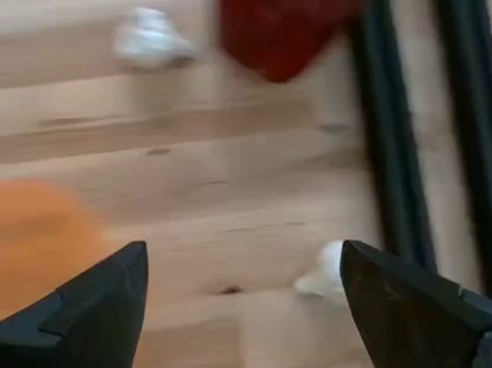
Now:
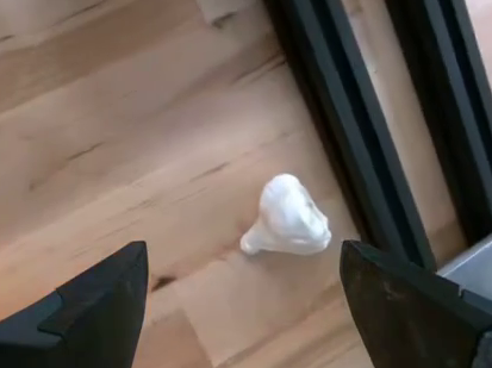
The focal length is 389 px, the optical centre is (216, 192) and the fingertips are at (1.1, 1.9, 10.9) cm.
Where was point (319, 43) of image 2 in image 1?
[395, 161]
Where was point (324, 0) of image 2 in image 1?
[403, 132]
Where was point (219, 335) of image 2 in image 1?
[258, 350]
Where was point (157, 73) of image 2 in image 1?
[276, 148]
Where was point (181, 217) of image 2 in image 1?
[260, 249]
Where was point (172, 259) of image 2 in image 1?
[243, 276]
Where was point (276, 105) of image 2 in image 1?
[353, 196]
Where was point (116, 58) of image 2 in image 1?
[254, 132]
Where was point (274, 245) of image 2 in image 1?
[321, 291]
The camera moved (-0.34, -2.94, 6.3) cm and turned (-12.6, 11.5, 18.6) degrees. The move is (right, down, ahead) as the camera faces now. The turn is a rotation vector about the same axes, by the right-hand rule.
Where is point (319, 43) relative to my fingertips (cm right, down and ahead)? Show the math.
In image 1: (395, 161)
Lens distortion: small
Corrected for the turn = (395, 161) rotated by (12.6, -11.5, -18.6) degrees = (283, 34)
Shift in x = 283 - 319 = -36 px
Pixels from centre = 283 - 216 = 67 px
Depth = (focal length · move right - pixels from centre · move ahead) / shift = (389 · (-0.34) - 67 · 6.3) / (-36) = (-132.26 - 422.1) / (-36) = -554.36 / (-36) = 15.4 cm
Right of the camera = (x - centre x) · depth / focal length = (319 - 216) · 15.4 / 389 = 4.1 cm
Down from the camera = (y - centre y) · depth / focal length = (43 - 192) · 15.4 / 389 = -5.9 cm
Offset = (right, down, depth) - fingertips = (4.1, -5.9, 15.4) - (1.1, 1.9, 10.9) = (3.0, -7.8, 4.5) cm
Would the fingertips close on that exact spot? no
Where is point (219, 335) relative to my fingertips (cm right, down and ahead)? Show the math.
In image 1: (258, 350)
Lens distortion: small
Corrected for the turn = (258, 350) rotated by (12.6, -11.5, -18.6) degrees = (212, 249)
Shift in y = 249 - 335 = -86 px
Pixels from centre = 249 - 192 = 57 px
Depth = (focal length · move down - pixels from centre · move ahead) / shift = (389 · (-2.94) - 57 · 6.3) / (-86) = (-1143.66 - 359.1) / (-86) = -1502.76 / (-86) = 17.5 cm
Right of the camera = (x - centre x) · depth / focal length = (219 - 216) · 17.5 / 389 = 0.1 cm
Down from the camera = (y - centre y) · depth / focal length = (335 - 192) · 17.5 / 389 = 6.4 cm
Offset = (right, down, depth) - fingertips = (0.1, 6.4, 17.5) - (1.1, 1.9, 10.9) = (-1.0, 4.5, 6.6) cm
Would the fingertips close on that exact spot? no
